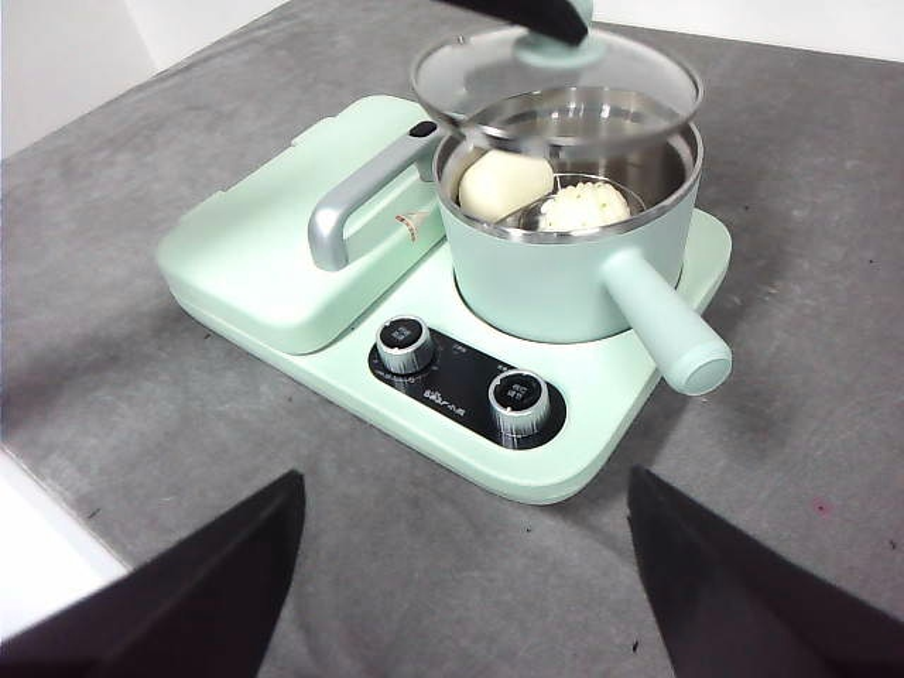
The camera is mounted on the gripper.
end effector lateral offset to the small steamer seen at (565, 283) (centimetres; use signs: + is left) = -5.6
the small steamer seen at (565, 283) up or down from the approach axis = down
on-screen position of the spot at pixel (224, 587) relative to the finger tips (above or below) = below
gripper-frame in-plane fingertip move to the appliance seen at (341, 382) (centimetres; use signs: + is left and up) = 7.6, -9.7
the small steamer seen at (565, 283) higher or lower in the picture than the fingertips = higher
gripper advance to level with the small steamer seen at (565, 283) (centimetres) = 23.6
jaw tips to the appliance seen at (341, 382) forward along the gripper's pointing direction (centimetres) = 25.4
